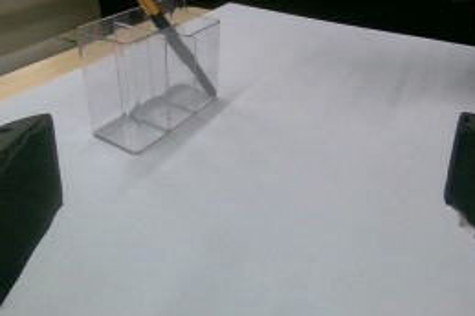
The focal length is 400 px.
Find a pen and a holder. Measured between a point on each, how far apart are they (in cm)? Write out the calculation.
Pen: pixel (154, 13), depth ≈ 37.2 cm
Holder: pixel (149, 67), depth ≈ 31.4 cm
Difference across the image ≈ 5.5 cm
Depth difference = 37.2 - 31.4 = 5.8 cm
Distance = sqrt(difference across the image^2 + depth difference^2) = sqrt(5.5^2 + 5.8^2) = 8.0 cm
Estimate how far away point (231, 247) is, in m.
0.25
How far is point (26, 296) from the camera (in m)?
0.22
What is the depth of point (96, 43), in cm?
30.2
